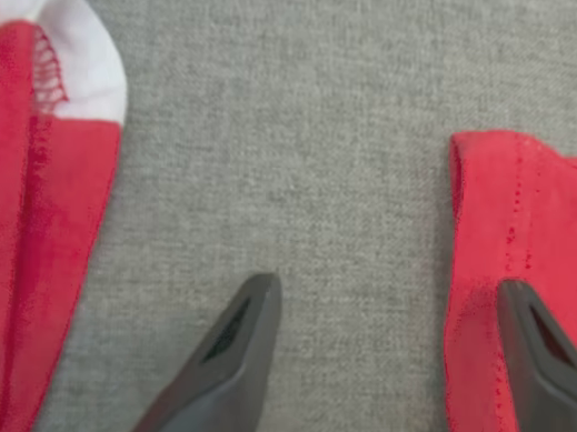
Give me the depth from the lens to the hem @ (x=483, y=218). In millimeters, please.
Its depth is about 111mm.
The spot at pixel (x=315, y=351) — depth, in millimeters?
It's about 102mm away.
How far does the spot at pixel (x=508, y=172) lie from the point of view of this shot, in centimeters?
The spot at pixel (x=508, y=172) sits about 11.5cm away.
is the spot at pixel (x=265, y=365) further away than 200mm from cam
No
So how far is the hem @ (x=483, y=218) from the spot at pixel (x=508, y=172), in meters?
roughly 0.013m
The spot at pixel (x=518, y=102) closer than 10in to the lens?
Yes
